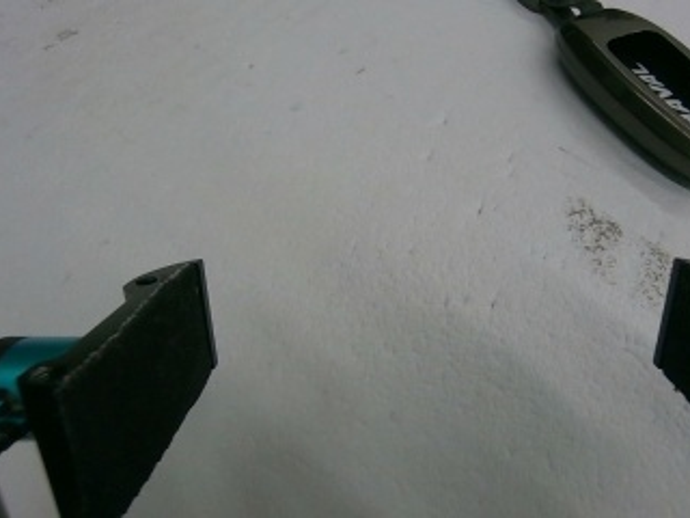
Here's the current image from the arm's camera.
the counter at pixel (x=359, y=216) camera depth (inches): 5.9
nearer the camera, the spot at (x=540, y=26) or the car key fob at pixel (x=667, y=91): car key fob at pixel (x=667, y=91)
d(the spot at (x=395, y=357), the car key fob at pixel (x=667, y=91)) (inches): 5.3
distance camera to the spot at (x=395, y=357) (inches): 5.0
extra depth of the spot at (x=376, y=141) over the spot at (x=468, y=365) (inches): 1.7
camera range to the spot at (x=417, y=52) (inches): 7.6
